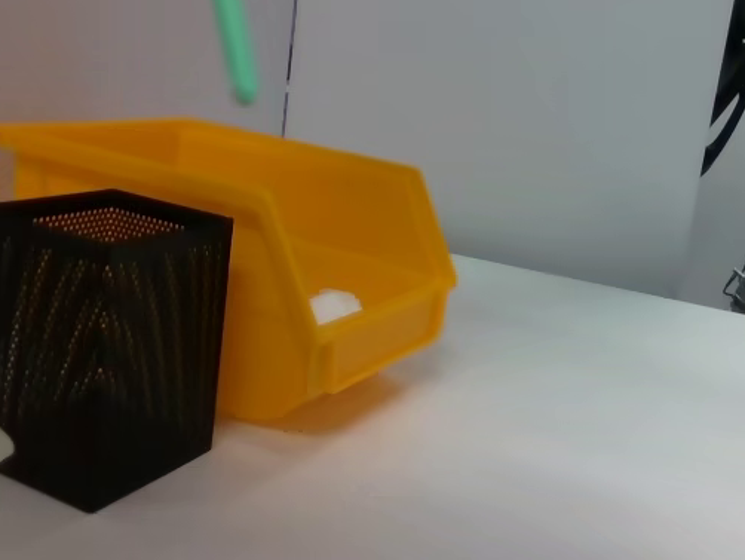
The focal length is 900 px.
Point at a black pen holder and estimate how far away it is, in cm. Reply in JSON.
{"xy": [104, 358], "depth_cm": 34.5}
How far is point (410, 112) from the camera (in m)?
0.847
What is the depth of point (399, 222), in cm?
52.2
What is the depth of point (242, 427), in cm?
44.2
